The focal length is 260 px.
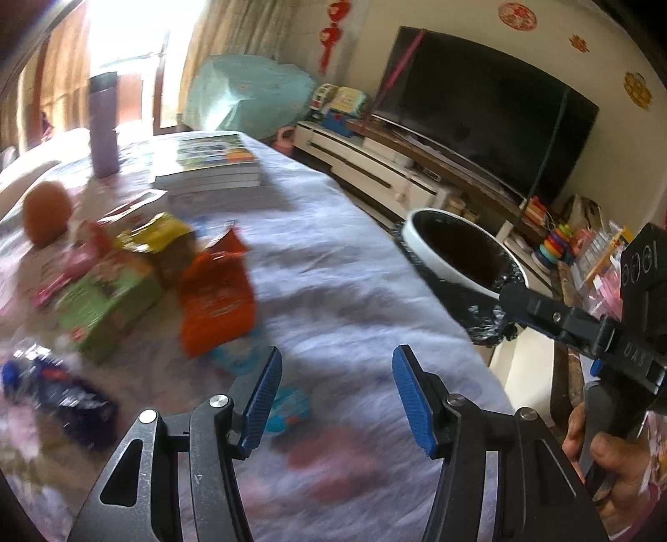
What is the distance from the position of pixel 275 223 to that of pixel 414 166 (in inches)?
47.03

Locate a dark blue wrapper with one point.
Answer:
[58,392]

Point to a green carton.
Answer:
(109,296)

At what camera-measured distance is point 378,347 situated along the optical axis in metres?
0.203

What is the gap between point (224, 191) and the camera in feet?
1.036

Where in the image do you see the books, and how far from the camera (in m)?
(209, 163), 0.303 m

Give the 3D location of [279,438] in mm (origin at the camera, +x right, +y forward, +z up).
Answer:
(-35, 136, -95)

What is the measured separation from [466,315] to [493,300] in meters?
0.036

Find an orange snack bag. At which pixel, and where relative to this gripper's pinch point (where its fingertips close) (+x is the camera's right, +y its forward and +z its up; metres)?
[217,292], offset (-0.084, 0.039, 0.029)

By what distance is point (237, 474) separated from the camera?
0.113 meters

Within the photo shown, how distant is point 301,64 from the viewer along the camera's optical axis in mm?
1568

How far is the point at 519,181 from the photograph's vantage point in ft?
3.066

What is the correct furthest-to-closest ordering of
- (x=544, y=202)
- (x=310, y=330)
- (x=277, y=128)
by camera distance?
(x=277, y=128), (x=544, y=202), (x=310, y=330)

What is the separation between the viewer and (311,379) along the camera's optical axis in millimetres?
170

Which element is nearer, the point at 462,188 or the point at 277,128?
the point at 462,188

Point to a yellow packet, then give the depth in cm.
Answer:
[154, 238], 16.1 cm

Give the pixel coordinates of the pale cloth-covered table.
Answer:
(354, 292)

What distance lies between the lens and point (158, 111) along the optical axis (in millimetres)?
1480

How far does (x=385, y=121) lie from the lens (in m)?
1.309

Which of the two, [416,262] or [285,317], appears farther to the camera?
[416,262]

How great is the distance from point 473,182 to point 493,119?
0.365 meters

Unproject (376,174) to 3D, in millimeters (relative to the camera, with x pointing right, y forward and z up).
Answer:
(211, 1286, 583)

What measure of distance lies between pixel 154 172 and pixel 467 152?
4.291 feet
